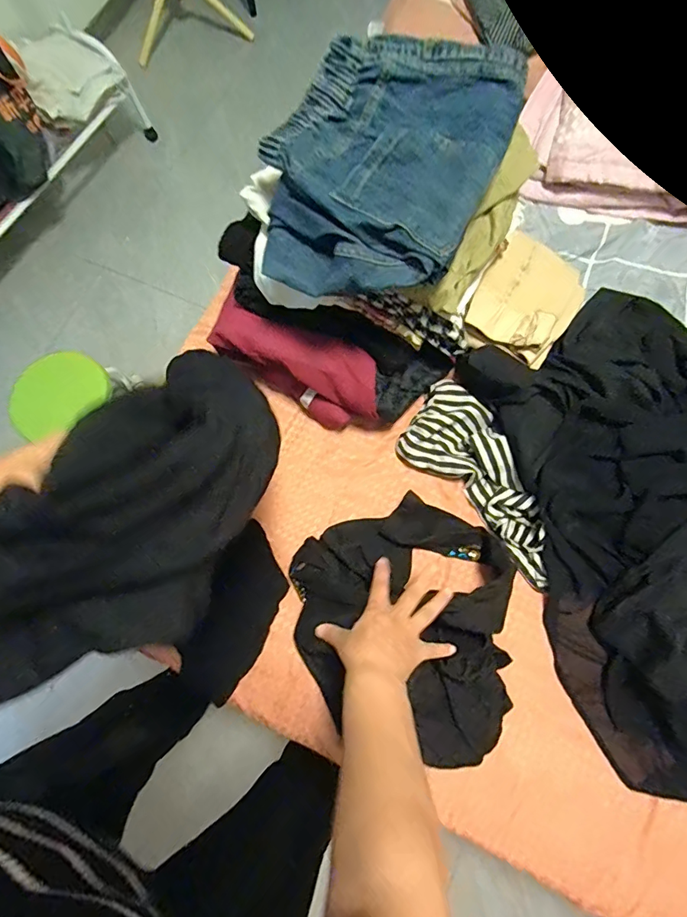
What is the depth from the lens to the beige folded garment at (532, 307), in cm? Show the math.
Edges: (549, 248), (483, 342)
Physical span across the line of sight: about 17.1 cm
Span in the image = sqrt((549 - 483)^2 + (342 - 248)^2) = 115 px
Focal length: about 460 px
Depth = focal length * physical span / span in the image = 460 * 17.1 / 115 = 68.4 cm
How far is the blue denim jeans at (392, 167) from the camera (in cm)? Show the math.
Edges: (258, 148), (508, 148)
Physical span across the line of sight: about 29.1 cm
Span in the image = 508 - 258 = 250 px
Depth = focal length * physical span / span in the image = 460 * 29.1 / 250 = 53.5 cm
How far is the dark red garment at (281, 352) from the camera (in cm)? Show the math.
Edges: (209, 334), (377, 413)
Physical span across the line of sight: about 28.8 cm
Span in the image = sqrt((377 - 209)^2 + (413 - 334)^2) = 186 px
Depth = focal length * physical span / span in the image = 460 * 28.8 / 186 = 71.2 cm
